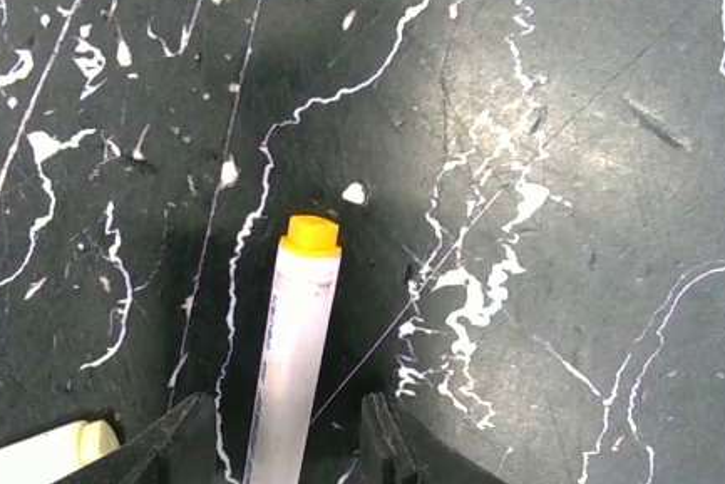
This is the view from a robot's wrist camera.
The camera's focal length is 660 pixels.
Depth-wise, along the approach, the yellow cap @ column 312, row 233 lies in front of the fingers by 2 cm.
